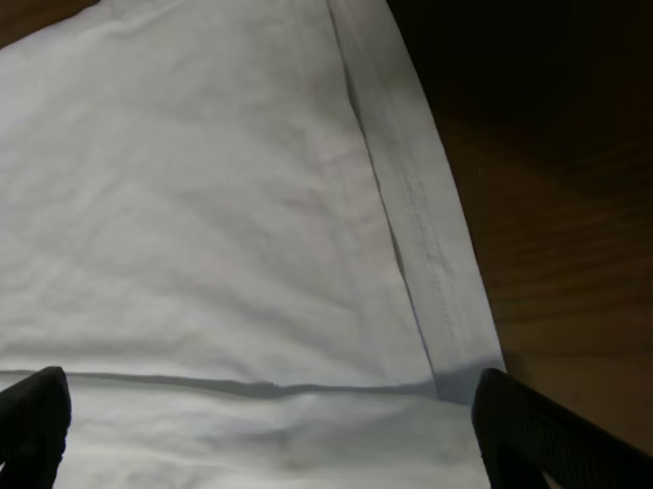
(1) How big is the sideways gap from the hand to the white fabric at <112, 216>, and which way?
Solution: Roughly 3.4 in left for the white fabric at <112, 216>.
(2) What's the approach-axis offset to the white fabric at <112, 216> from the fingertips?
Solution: Approximately 6.0 in.
